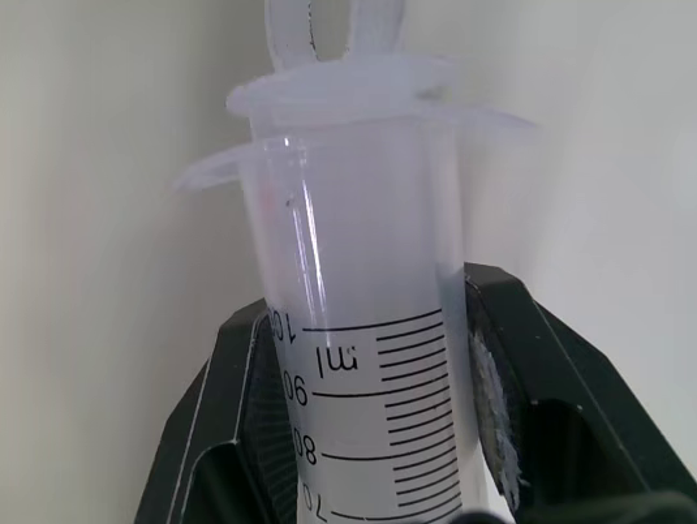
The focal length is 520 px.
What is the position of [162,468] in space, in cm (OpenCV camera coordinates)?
(-2.2, 2.5, 6.0)

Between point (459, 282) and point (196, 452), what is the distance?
4.6cm

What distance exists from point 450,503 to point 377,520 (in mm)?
12

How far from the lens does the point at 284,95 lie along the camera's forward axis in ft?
0.248

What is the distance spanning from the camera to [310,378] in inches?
3.11

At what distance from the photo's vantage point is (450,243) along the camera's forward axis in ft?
0.265

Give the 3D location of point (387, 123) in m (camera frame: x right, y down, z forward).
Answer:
(0.005, -0.020, 0.074)

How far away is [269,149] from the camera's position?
7.6 centimetres

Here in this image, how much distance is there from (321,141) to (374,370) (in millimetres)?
34

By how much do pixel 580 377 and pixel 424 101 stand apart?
0.043m

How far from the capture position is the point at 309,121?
74mm

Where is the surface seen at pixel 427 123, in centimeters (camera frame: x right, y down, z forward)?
(1.2, -2.0, 7.6)

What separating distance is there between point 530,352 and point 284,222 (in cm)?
3.9

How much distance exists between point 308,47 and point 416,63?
0.055ft

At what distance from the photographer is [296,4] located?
78mm

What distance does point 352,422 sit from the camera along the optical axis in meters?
0.078

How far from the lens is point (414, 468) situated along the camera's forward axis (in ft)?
0.264

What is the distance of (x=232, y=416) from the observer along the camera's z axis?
6.4 centimetres
